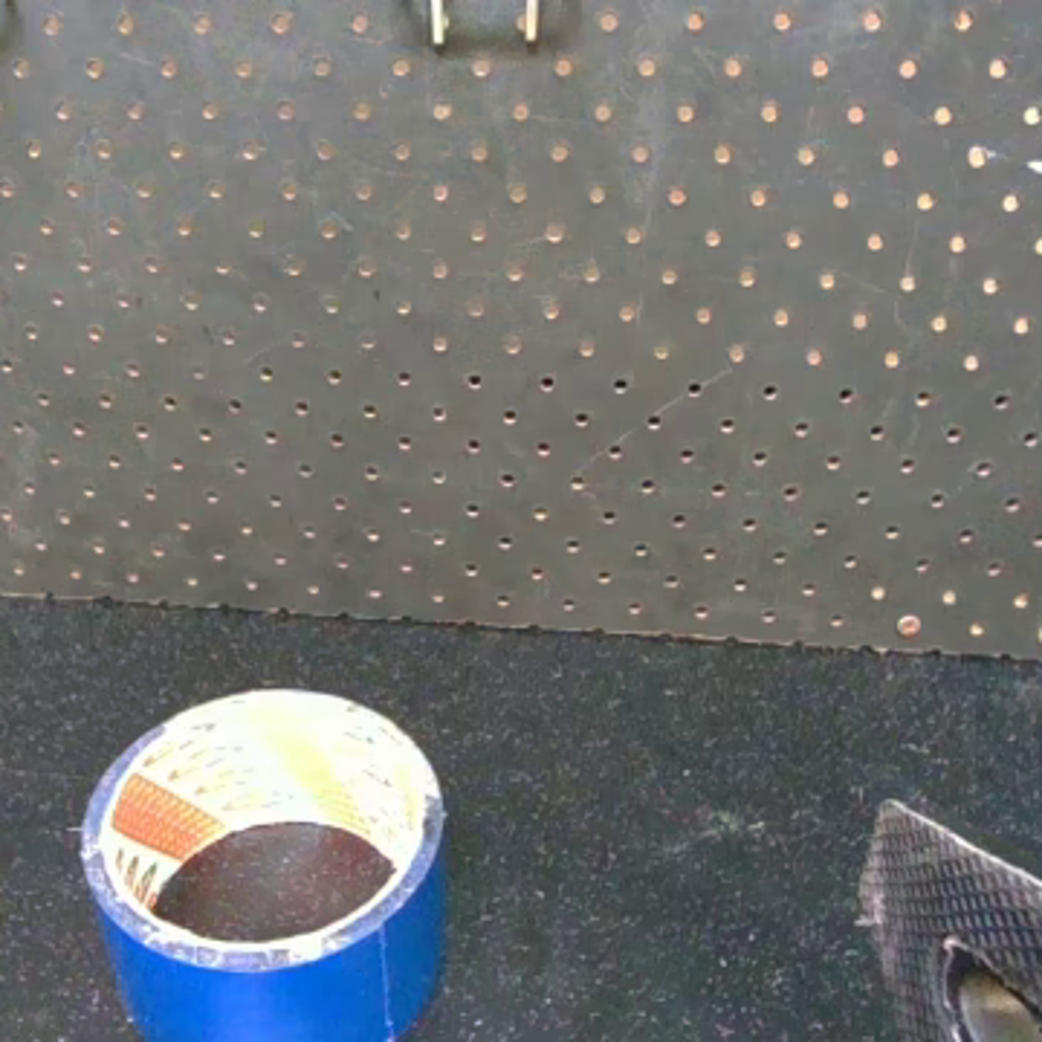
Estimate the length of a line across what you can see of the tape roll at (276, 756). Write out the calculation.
Actual size ~ 8.5 cm
Opposite edges: (85, 866), (441, 866)
Size in the image = 441 - 85 = 356 px
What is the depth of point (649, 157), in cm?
29.7
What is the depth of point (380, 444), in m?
0.35
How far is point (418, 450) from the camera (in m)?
0.35
